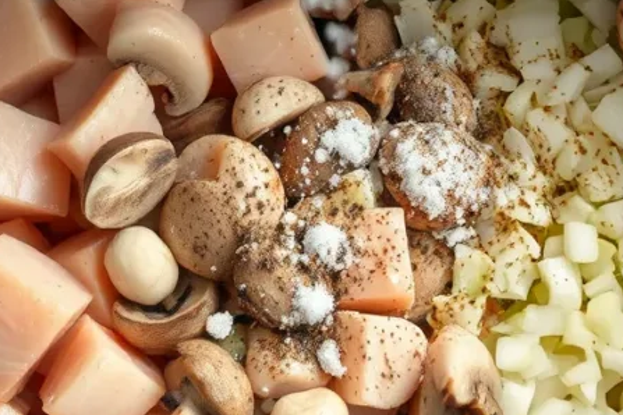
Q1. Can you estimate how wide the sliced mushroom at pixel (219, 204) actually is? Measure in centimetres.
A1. 2.3 centimetres

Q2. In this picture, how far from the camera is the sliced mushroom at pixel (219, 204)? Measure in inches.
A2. 17.0 inches

